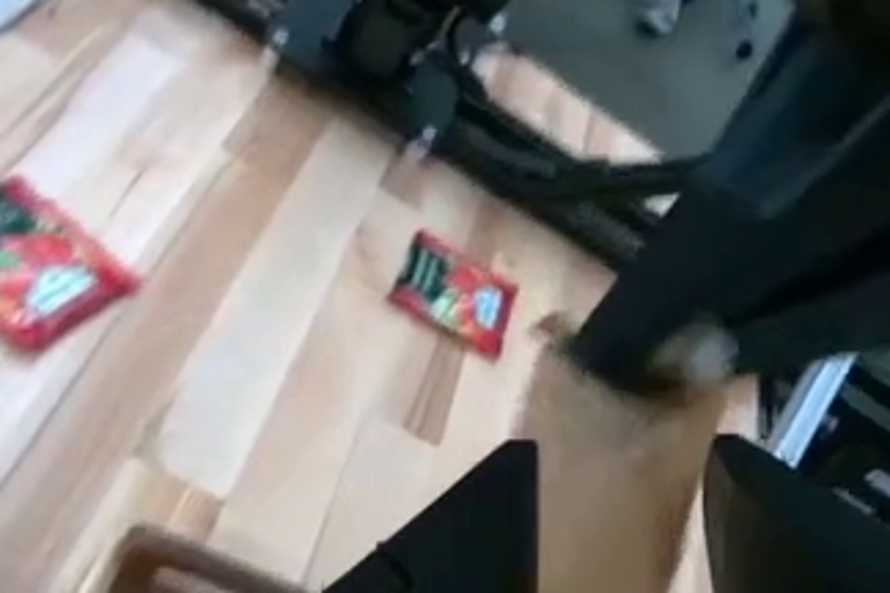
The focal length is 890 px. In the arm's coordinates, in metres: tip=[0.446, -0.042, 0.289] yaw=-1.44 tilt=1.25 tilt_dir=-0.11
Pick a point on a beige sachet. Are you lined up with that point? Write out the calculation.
Beige sachet: at (622, 413)
Where the gripper would land if it went straight down: below the picture
Error right in the picture ≈ 0.012 m
Error up in the picture ≈ 0.027 m
Picture right, in the arm's axes = (cos(yaw), sin(yaw)) = (cos(-1.44), sin(-1.44)) = (0.130, -0.991)
Picture up, in the arm's axes = (-sin(yaw), cos(yaw)) = (0.991, 0.130)
Move = error right · picture right + error up · picture up = 0.012 · (0.130, -0.991) + 0.027 · (0.991, 0.130) = (0.028, -0.008) m
New position = tip + move = (0.446, -0.042) + (0.028, -0.008) = (0.474, -0.050) m
Length of the move = √(0.028² + (-0.008)²) = 0.029 m
Lined up (within 0.02 m)? 0.029 ≥ 0.02, so no
